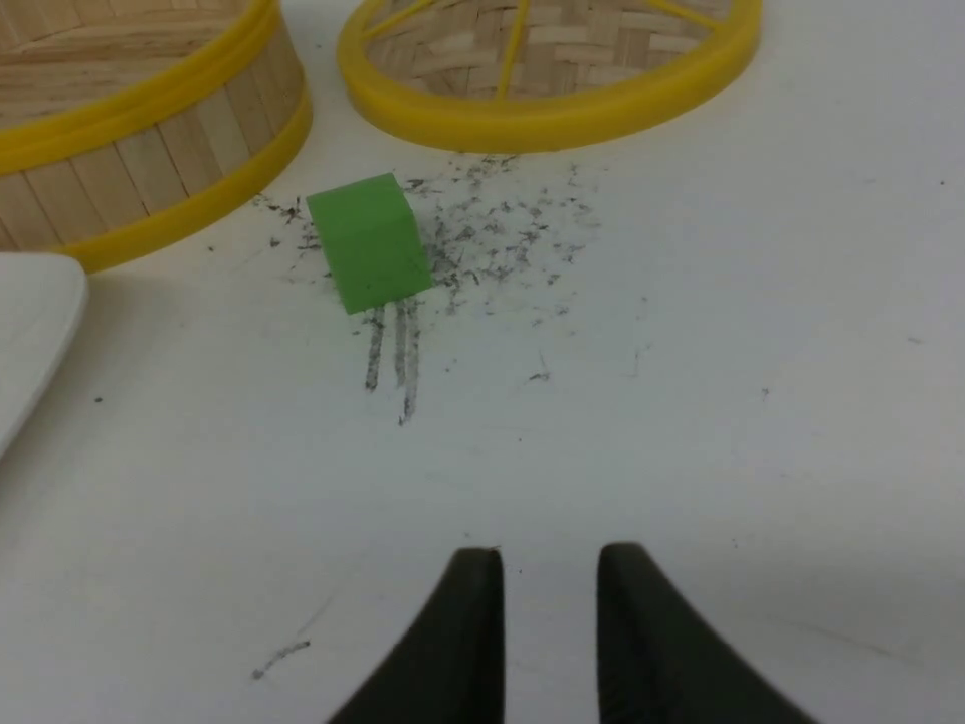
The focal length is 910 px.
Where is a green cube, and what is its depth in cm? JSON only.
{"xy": [371, 242], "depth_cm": 33.6}
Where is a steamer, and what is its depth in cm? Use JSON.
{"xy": [58, 122], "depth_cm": 35.3}
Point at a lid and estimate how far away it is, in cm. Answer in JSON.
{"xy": [550, 61], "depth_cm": 42.9}
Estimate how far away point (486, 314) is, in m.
0.343
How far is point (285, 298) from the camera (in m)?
0.366
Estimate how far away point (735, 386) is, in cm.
29.9
